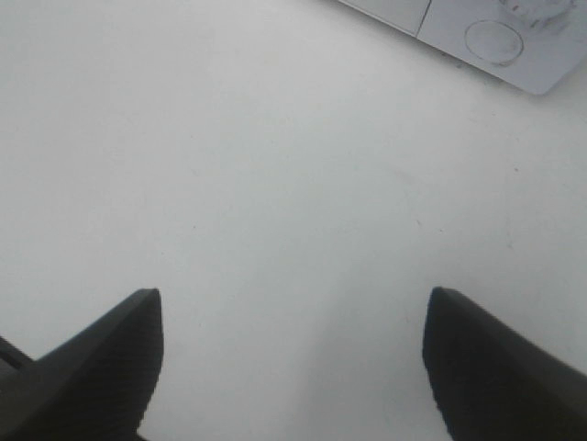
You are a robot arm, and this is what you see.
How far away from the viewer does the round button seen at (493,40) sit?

29.0 cm

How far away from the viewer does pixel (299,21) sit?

35.4 cm

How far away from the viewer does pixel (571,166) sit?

31.9 cm

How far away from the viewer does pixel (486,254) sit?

30.5 cm

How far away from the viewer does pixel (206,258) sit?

30.7 cm

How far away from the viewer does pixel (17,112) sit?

33.9 cm

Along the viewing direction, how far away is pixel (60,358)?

8.2 cm

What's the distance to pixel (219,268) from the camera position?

30.5 cm

